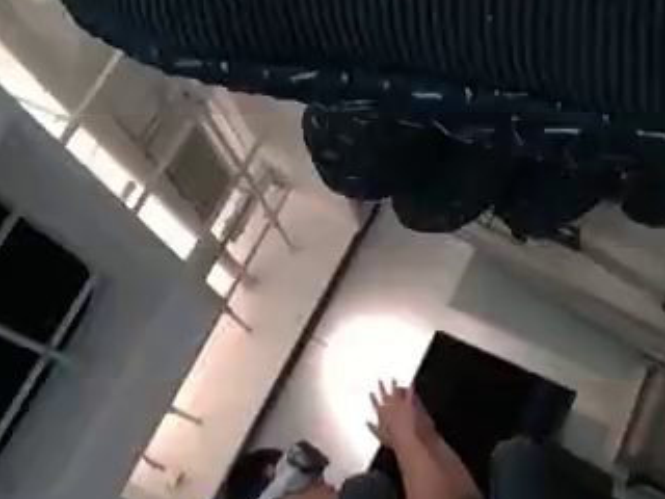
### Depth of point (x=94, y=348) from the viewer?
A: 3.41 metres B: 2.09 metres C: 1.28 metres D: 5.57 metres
A

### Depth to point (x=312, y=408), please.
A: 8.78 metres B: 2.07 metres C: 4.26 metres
C

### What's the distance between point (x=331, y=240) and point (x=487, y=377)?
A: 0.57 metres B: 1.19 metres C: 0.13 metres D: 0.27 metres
B

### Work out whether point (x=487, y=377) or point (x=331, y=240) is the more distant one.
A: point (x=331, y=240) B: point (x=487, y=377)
A

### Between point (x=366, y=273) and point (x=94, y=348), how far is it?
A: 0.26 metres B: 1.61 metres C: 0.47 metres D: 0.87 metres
B

